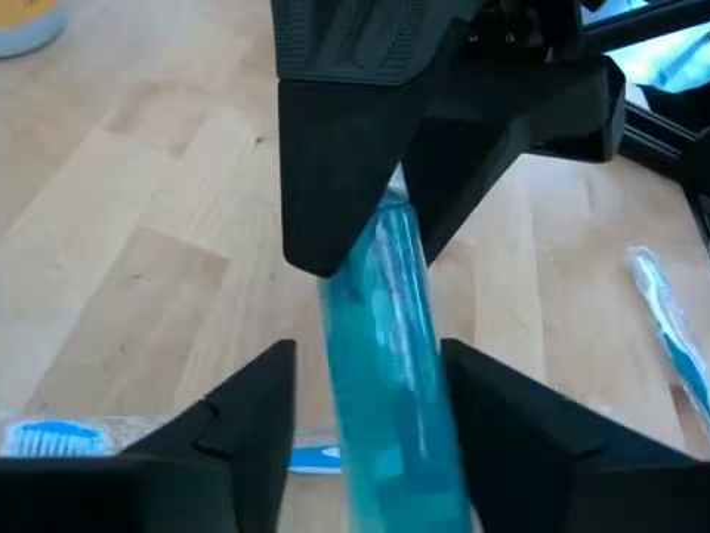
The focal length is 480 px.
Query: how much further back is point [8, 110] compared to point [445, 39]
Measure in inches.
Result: 5.8 inches
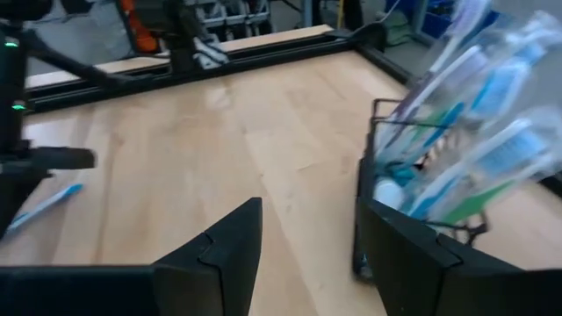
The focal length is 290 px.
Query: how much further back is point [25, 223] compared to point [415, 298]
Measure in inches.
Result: 10.2 inches
